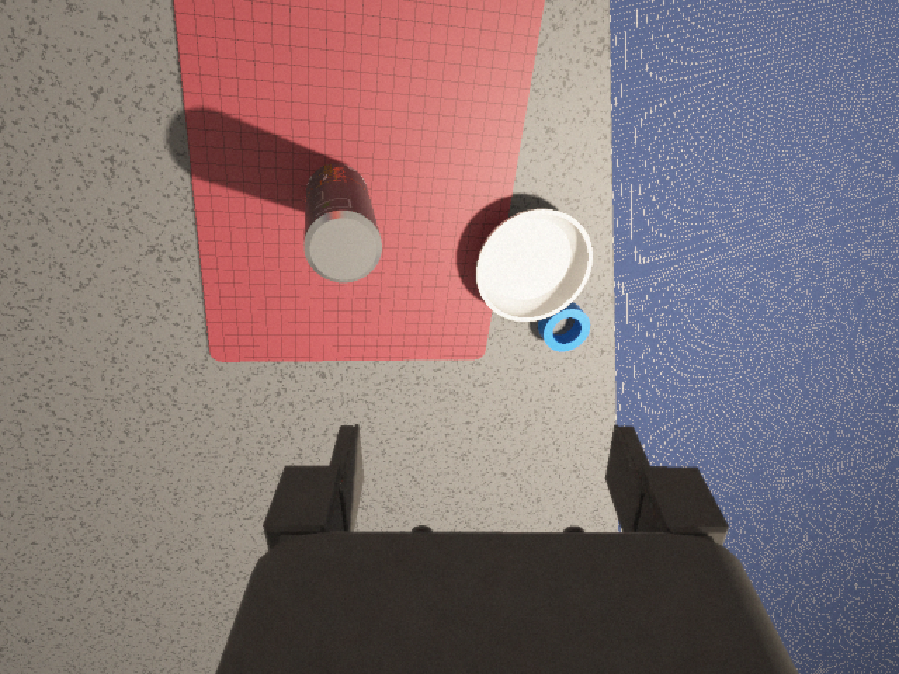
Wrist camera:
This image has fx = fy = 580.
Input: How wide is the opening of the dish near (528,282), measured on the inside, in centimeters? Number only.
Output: 10.8
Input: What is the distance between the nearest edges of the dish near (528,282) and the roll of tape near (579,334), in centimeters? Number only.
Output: 0.8
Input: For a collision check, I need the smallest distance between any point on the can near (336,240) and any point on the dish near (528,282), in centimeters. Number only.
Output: 11.1
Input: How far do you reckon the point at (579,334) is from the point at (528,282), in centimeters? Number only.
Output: 8.5
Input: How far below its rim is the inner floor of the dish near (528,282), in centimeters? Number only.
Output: 1.8
